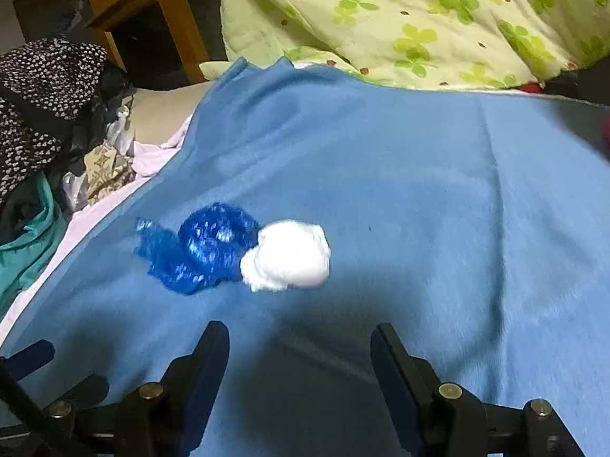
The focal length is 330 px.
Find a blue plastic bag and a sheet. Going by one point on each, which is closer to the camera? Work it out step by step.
Blue plastic bag: pixel (190, 261), depth ≈ 25.5 cm
Sheet: pixel (480, 223), depth ≈ 23.2 cm
Depths: 23.2 < 25.5
Answer: sheet
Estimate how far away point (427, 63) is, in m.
0.570
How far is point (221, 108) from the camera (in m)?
0.514
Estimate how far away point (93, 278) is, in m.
0.335
